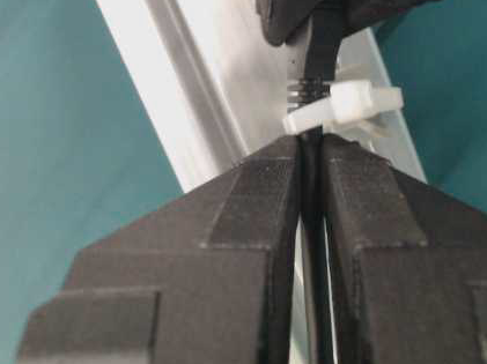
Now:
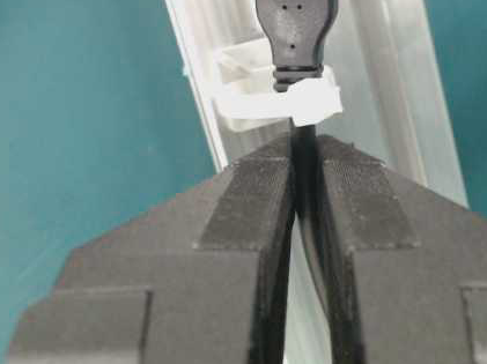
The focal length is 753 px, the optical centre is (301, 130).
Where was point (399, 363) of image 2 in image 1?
on the gripper
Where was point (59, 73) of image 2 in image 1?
out of view
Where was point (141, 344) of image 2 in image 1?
on the gripper
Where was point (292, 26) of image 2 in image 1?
moved
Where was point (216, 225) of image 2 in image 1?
on the gripper
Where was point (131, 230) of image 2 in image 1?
on the gripper
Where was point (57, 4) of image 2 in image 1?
out of view
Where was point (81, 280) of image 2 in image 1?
on the gripper
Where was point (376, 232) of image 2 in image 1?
on the gripper
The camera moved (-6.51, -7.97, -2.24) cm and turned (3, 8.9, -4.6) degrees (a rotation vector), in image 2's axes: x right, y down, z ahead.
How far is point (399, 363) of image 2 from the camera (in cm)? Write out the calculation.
In image 1: it moves with the camera, so can't triangulate
Depth by eye ≈ 7.7 cm
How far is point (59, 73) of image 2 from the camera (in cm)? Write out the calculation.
In image 1: out of view, so can't triangulate
Depth by eye ≈ 19.8 cm
